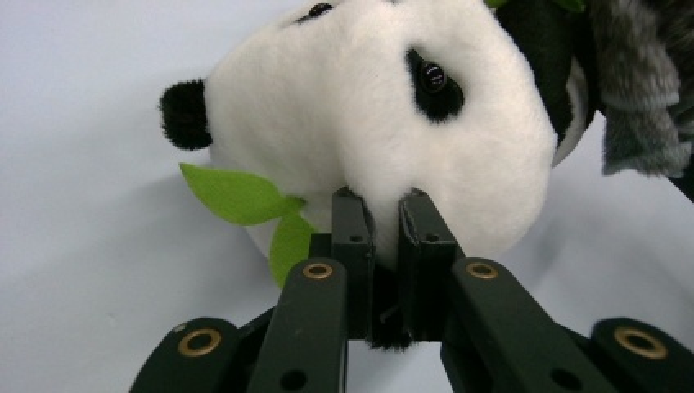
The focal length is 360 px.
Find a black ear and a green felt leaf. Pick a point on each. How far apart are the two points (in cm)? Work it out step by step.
Black ear: pixel (182, 102), depth: about 13.0 cm
Green felt leaf: pixel (238, 194), depth: about 13.3 cm
Difference across the image: about 3.9 cm
Depth difference = 13.3 - 13.0 = 0.3 cm
Straight-line distance = sqrt(difference across the image^2 + depth difference^2) = sqrt(3.9^2 + 0.3^2) = 3.9 cm
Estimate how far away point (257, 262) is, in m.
0.170
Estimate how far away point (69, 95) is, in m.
0.171
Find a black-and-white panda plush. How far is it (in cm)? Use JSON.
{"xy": [382, 97], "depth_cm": 11.1}
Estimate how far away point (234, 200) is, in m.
0.130
